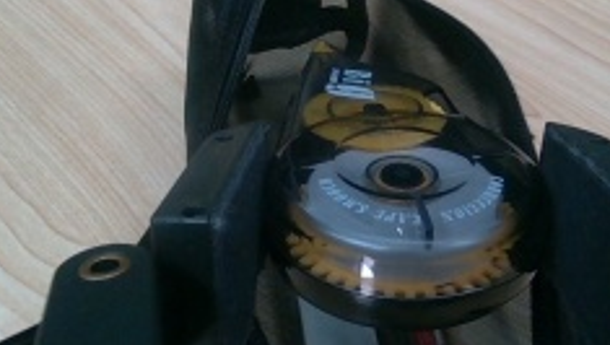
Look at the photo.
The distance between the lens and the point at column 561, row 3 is 26 cm.
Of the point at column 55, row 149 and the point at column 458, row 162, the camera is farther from the point at column 55, row 149.
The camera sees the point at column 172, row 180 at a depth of 21 cm.
